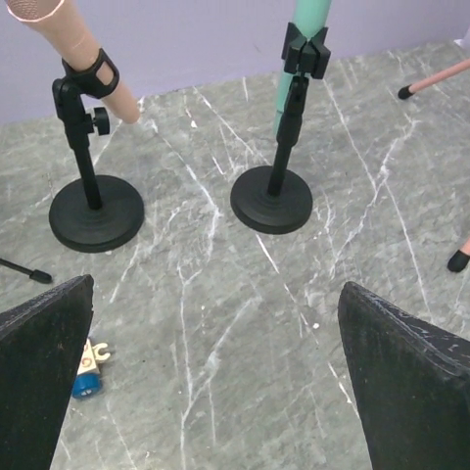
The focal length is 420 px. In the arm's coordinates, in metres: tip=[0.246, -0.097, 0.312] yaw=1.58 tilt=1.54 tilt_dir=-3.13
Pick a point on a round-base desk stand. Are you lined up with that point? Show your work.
Round-base desk stand: at (96, 212)
Going straight down, the gripper lands at: (197, 452)
Error right in the image ≈ -0.140 m
Error up in the image ≈ 0.256 m
Image right, in the arm's axes = (cos(yaw), sin(yaw)) = (cos(1.58), sin(1.58)) = (-0.009, 1.000)
Image up, in the arm's axes = (-sin(yaw), cos(yaw)) = (-1.000, -0.009)
Move = error right * image right + error up * image up = -0.140 * (-0.009, 1.000) + 0.256 * (-1.000, -0.009) = (-0.255, -0.142) m
Target = tip + move = (0.246, -0.097) + (-0.255, -0.142) = (-0.009, -0.239) m
Distance to move = sqrt((-0.255)^2 + (-0.142)^2) = 0.292 m
Lined up (within 0.02 m)? 0.292 >= 0.02, so no
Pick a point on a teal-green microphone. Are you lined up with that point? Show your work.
Teal-green microphone: at (309, 20)
Going straight down, the gripper lands at: (197, 452)
Error right in the image ≈ 0.084 m
Error up in the image ≈ 0.345 m
Image right, in the arm's axes = (cos(yaw), sin(yaw)) = (cos(1.58), sin(1.58)) = (-0.009, 1.000)
Image up, in the arm's axes = (-sin(yaw), cos(yaw)) = (-1.000, -0.009)
Move = error right * image right + error up * image up = 0.084 * (-0.009, 1.000) + 0.345 * (-1.000, -0.009) = (-0.346, 0.081) m
Target = tip + move = (0.246, -0.097) + (-0.346, 0.081) = (-0.100, -0.016) m
Distance to move = sqrt((-0.346)^2 + 0.081^2) = 0.355 m
Lined up (within 0.02 m)? 0.355 >= 0.02, so no
